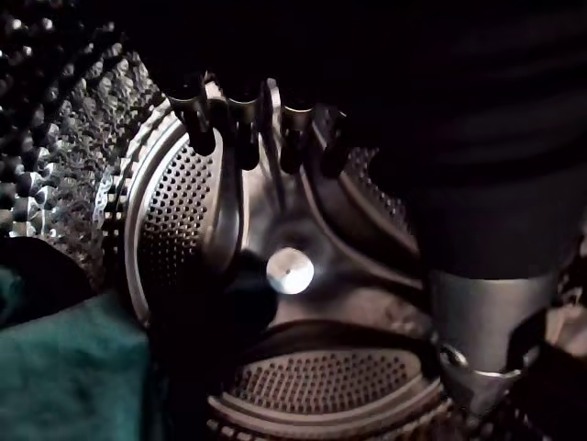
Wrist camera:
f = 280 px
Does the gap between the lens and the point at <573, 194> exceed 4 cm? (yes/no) yes
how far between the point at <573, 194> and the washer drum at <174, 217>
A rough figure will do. That's roughly 42 cm.
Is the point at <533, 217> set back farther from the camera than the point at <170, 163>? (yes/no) no
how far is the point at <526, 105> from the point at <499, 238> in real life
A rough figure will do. Around 4 cm, point to point.
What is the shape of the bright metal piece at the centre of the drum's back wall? Round, like a disc.
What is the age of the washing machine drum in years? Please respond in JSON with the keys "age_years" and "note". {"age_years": null, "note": "The age of the drum cannot be determined from the photo."}
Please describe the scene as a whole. The photo shows the dim interior of a metal washing machine drum, with perforated panels at the back and a textured side wall. Teal fabric lies at the lower left, and a dark object with a metallic grey end extends in from the right. Much of the remaining view is in deep shadow.
